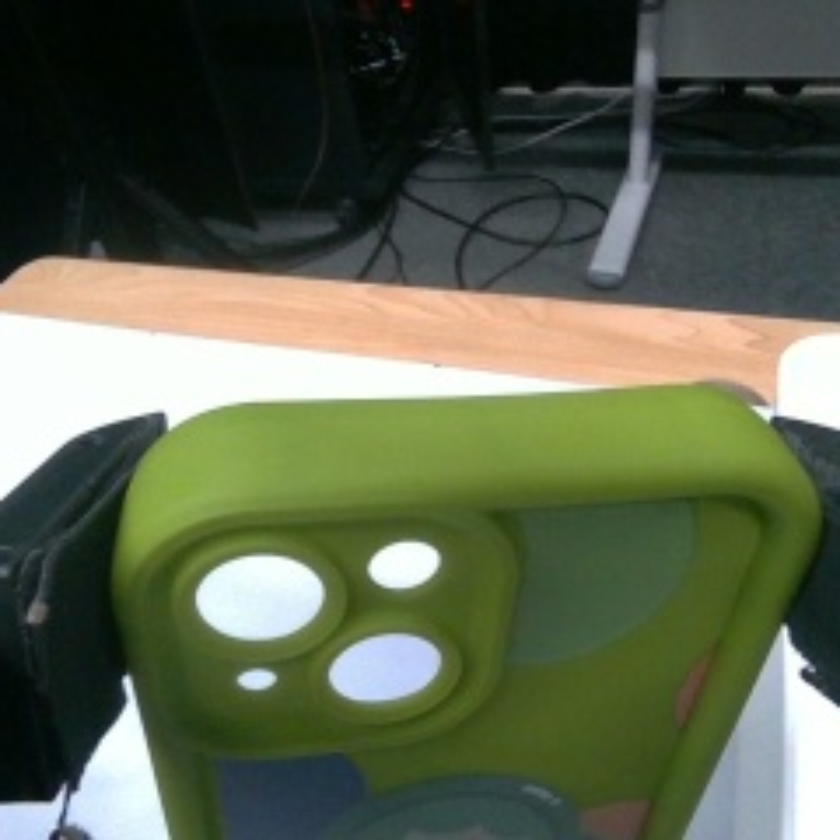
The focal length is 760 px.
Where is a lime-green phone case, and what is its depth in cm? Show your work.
Position in the image: (453, 589)
Edge pixels: (117, 612), (782, 612)
Apparent span = 782 − 117 = 665 px
Actual span ≈ 7.0 cm
Depth = focal length × actual span / apparent span = 760 × 7.0 / 665 = 8.0 cm
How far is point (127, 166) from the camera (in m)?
1.511
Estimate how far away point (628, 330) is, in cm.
46.2
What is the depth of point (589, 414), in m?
0.077
